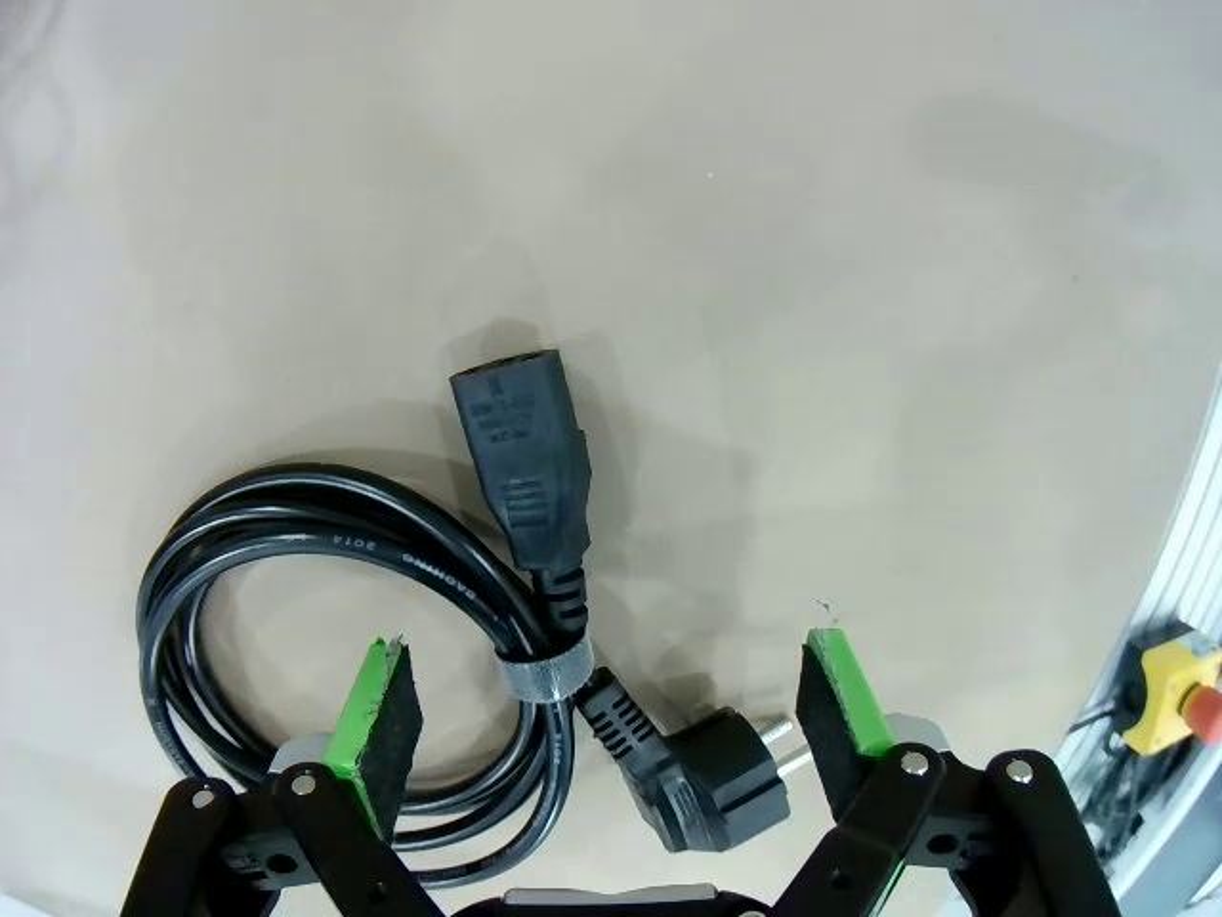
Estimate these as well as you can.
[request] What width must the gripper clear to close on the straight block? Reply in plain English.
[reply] About 0.023 m.
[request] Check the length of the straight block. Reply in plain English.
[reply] Probably 0.047 m.
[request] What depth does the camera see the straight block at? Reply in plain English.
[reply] Roughly 0.137 m.
